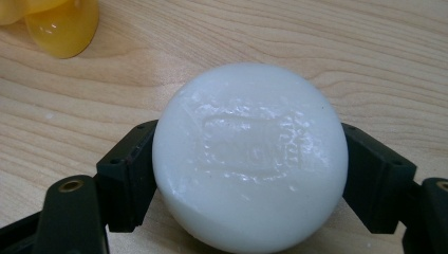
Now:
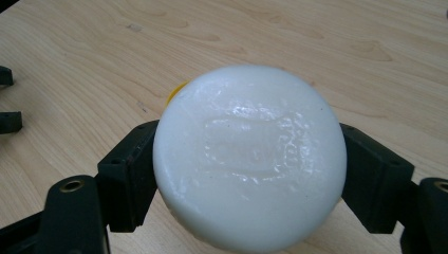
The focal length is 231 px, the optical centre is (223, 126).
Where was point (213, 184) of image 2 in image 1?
moved
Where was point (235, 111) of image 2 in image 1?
moved
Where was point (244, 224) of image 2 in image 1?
moved
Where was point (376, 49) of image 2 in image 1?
out of view
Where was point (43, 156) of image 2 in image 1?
out of view
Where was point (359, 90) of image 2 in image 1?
out of view
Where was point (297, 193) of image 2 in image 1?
moved
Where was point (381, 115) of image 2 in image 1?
out of view
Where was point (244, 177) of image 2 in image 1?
moved
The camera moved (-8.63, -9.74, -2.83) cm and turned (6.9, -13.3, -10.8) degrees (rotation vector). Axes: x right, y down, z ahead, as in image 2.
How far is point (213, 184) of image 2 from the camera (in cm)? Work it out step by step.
Same point in image 1: it moved, so can't triangulate
Depth by eye ≈ 6.7 cm
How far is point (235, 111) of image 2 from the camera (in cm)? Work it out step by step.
Same point in image 1: it moved, so can't triangulate
Depth by eye ≈ 7.3 cm
